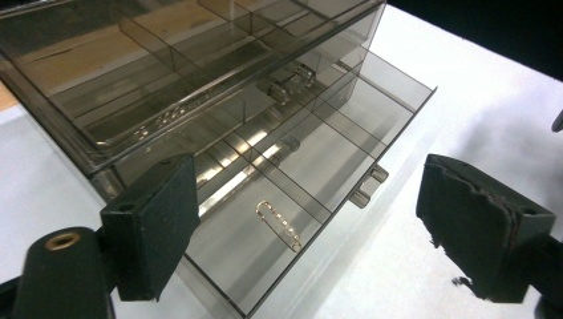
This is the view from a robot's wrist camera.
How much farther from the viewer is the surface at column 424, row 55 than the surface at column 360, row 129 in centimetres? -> About 10.0 centimeters.
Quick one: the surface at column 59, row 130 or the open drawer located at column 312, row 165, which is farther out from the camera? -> The open drawer located at column 312, row 165.
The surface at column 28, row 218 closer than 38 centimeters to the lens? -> Yes.
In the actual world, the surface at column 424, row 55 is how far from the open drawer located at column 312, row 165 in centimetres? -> About 25.5 centimeters.
